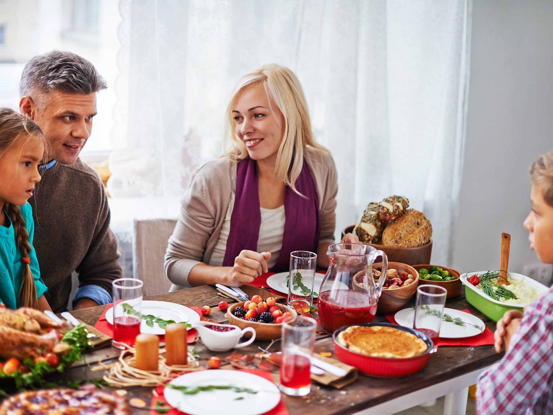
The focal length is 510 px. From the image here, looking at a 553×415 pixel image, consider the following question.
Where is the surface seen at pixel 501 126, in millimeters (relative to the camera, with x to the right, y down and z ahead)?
(1592, -570, 3639)

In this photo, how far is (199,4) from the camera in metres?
2.49

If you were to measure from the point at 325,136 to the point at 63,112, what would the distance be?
1.58 meters

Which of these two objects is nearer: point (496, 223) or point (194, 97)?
point (194, 97)

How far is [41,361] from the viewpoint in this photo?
1.09 m

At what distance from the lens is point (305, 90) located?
9.46 feet

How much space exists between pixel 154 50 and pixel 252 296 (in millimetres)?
1355

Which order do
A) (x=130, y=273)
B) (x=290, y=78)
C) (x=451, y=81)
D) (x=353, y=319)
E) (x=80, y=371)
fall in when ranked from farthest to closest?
1. (x=451, y=81)
2. (x=130, y=273)
3. (x=290, y=78)
4. (x=353, y=319)
5. (x=80, y=371)

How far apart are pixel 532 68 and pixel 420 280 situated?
2.65 m

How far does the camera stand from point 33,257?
1.66 metres

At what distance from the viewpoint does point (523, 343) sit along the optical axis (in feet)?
3.46

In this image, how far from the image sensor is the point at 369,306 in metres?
1.41

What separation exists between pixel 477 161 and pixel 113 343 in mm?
3014

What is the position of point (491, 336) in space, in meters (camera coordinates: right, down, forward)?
(0.61, 0.37, 1.47)

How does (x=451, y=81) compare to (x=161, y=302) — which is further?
(x=451, y=81)

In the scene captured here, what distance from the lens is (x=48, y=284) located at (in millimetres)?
2043

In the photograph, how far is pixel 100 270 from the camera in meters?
2.20

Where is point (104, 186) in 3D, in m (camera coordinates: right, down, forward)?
(-0.86, -0.11, 2.56)

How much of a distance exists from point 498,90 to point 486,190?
2.29 feet

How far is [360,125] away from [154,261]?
1475mm

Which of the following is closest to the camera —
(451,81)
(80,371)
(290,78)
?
(80,371)

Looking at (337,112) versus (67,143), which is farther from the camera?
(337,112)

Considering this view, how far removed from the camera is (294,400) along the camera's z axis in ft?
3.58
